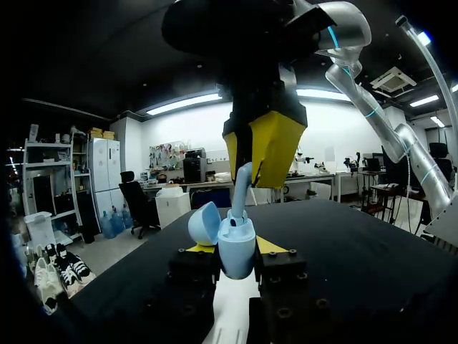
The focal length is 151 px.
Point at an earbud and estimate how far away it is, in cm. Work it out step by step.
Position in the image: (241, 188)
Edge pixels: (237, 218), (246, 163)
Size in pixels = √((246 - 237)² + (218 - 163)²) = 56 px
True size ≈ 3.3 cm
Distance = focal length · true size / size in pixels = 151 · 3.3 / 56 = 8.9 cm
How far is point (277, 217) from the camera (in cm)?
50.6
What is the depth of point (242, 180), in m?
0.082
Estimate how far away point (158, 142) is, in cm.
329.5
